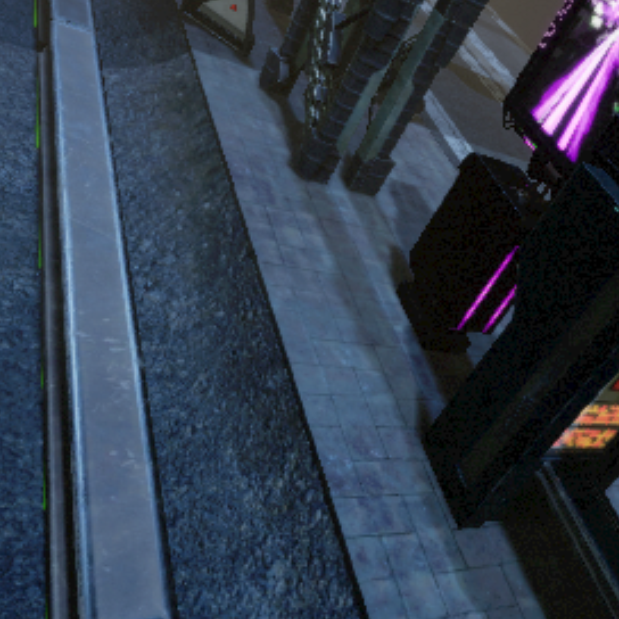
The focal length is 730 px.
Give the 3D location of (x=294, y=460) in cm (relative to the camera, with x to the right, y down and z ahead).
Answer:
(-7, 146, 738)

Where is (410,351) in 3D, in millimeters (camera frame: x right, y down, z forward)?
(1312, 511, 9008)

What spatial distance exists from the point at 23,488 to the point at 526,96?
652cm

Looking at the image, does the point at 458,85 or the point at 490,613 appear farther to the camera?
the point at 458,85

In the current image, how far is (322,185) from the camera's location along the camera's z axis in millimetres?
11242

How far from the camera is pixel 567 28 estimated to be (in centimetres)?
767

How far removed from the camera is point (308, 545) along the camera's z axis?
6.82 meters

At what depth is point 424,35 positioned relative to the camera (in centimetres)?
1001

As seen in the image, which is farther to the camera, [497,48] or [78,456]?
[497,48]

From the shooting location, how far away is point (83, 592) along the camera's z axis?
5.88 metres

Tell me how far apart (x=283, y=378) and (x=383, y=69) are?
15.6ft

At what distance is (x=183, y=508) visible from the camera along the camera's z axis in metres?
7.40

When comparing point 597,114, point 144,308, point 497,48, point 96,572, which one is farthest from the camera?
point 497,48

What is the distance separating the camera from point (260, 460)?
759 cm

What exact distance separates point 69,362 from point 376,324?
3488 millimetres

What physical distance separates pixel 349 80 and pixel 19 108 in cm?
482

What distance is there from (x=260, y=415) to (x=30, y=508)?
2148 mm

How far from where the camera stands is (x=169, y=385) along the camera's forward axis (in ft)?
27.7

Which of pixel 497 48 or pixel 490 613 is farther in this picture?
pixel 497 48

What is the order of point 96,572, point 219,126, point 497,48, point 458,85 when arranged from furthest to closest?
point 497,48, point 458,85, point 219,126, point 96,572

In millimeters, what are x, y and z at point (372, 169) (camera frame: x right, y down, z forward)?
(1037, -2184, 11237)

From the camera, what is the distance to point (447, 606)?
6.44 m

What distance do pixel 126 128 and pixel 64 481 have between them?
6.53 metres
